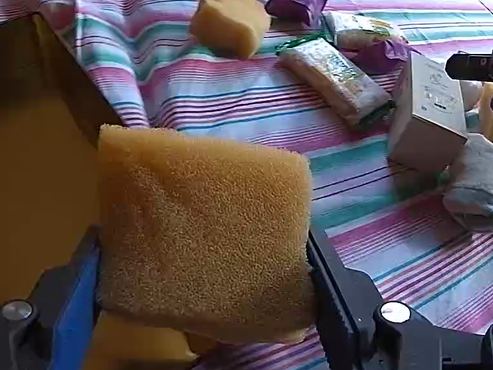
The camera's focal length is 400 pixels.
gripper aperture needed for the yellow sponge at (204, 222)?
5.6 cm.
